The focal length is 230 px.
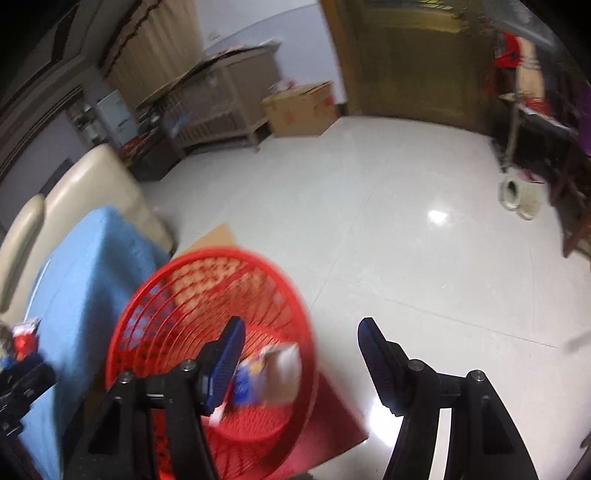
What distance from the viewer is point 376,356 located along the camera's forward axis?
3.38 inches

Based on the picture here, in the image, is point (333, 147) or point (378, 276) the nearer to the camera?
point (378, 276)

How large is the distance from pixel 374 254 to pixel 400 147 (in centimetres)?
88.8

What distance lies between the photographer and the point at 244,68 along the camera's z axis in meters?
1.237

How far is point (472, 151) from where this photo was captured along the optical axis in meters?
1.054

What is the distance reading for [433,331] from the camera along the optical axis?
0.607m

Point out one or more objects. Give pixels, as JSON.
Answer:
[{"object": "red mesh basket", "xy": [222, 259]}, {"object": "blue box", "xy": [251, 377]}]

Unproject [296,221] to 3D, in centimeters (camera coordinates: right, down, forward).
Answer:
(-1.5, -18.3, 107.7)

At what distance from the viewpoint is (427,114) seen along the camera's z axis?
4.429 feet

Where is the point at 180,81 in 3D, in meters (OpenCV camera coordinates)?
(-1.008, -1.506, 1.274)

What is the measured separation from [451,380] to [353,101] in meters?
2.106

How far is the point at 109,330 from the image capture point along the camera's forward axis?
0.667 feet

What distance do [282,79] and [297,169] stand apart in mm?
1110

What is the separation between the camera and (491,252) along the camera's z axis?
678mm

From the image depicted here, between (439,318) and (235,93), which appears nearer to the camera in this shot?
(439,318)

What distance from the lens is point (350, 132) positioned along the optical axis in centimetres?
150.9

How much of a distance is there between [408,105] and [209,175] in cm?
177.1

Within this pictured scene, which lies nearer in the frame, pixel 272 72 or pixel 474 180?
pixel 474 180
